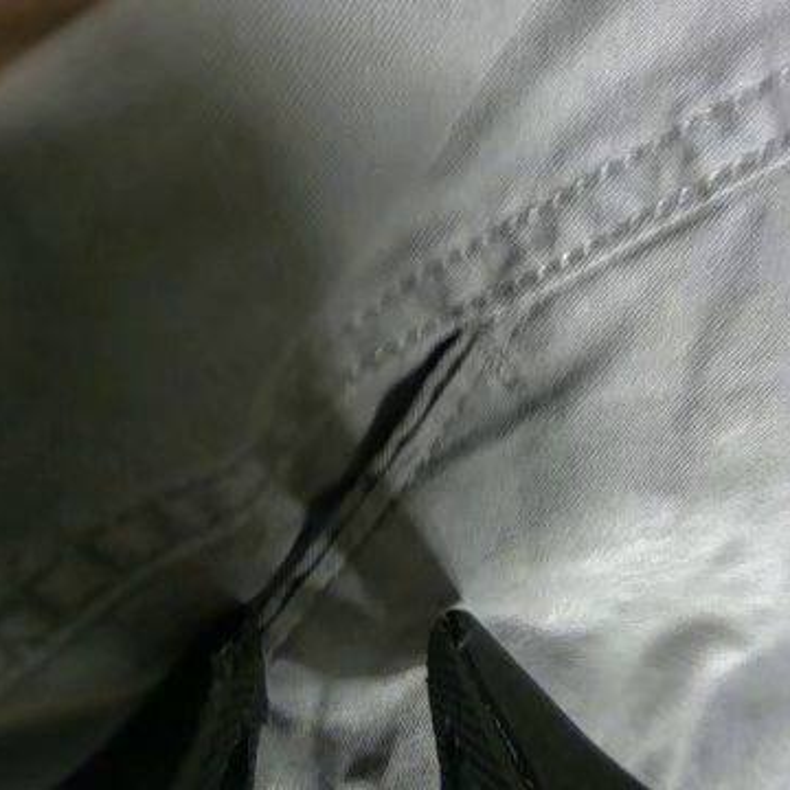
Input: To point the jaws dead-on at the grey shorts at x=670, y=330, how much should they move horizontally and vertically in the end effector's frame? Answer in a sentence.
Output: To face the grey shorts at x=670, y=330 head-on, the hand should translate 2.0 inches to the right and 1.3 inches up.
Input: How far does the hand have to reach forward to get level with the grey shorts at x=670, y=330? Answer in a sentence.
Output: Moving straight along its axis, the tool tip reaches the level of the grey shorts at x=670, y=330 after 1.3 inches.
